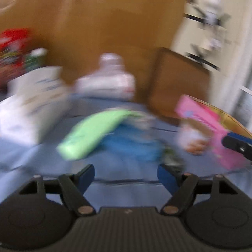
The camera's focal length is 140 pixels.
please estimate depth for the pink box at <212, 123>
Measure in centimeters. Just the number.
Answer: 34.7
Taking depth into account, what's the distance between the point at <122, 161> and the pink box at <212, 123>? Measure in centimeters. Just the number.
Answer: 28.1
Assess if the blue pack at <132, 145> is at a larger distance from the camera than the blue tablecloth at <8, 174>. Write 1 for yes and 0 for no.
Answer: 1
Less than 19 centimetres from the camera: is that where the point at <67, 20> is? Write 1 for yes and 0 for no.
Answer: 0
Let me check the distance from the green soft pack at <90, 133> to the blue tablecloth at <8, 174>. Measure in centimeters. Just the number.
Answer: 13.1
